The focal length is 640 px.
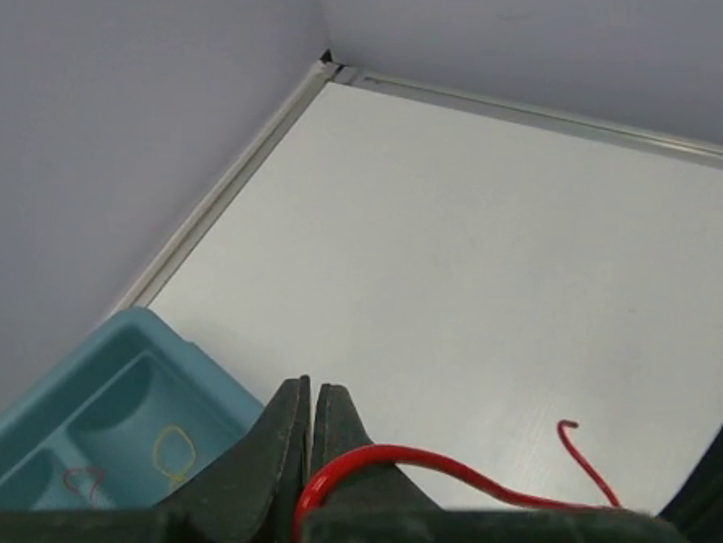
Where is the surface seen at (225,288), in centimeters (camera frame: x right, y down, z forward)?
(-14.8, 1.9, 68.6)

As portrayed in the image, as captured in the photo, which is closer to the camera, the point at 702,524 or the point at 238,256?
the point at 702,524

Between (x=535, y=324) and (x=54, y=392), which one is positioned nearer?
(x=54, y=392)

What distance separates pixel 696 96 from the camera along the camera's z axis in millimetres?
701

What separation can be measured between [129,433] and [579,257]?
1.529 ft

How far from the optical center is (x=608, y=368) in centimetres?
55.8

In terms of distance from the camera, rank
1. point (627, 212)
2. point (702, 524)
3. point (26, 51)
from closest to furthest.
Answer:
point (702, 524)
point (26, 51)
point (627, 212)

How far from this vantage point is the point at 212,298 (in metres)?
0.68

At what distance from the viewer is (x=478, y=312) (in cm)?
61.3

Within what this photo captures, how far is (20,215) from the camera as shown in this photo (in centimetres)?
57.3

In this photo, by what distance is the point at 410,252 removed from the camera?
2.203ft

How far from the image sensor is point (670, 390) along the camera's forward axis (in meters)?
0.54

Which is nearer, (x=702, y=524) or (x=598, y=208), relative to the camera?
(x=702, y=524)

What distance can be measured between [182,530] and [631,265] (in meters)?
0.64

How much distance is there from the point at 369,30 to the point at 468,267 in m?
0.39

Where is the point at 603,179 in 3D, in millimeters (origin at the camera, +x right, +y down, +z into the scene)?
(255, -96, 688)

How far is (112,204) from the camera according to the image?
0.66 meters

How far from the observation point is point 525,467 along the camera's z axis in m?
0.52

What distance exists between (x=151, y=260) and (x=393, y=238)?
282 mm

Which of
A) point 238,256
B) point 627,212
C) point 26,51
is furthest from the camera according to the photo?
point 238,256

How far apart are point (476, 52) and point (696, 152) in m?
0.28

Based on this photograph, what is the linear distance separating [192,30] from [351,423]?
661 millimetres

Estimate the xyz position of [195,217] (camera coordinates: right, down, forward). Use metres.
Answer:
(-0.198, -0.064, 0.761)
